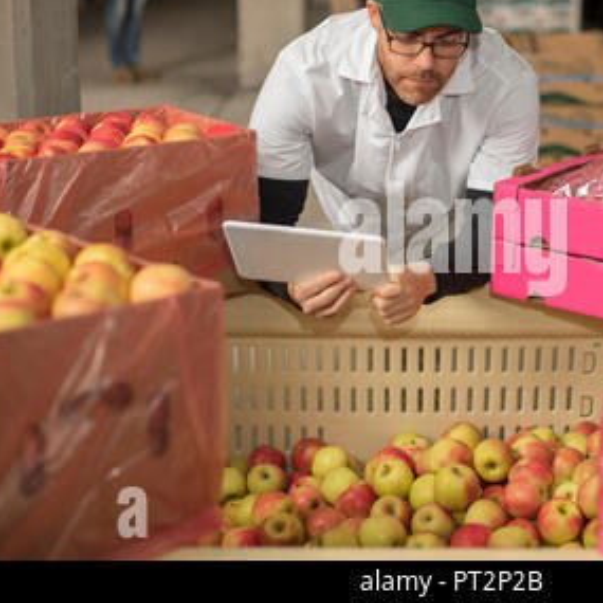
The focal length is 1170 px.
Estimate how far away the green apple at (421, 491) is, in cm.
258.6
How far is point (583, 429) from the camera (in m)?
2.717
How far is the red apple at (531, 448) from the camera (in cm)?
264.6
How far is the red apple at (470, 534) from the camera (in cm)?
238.5
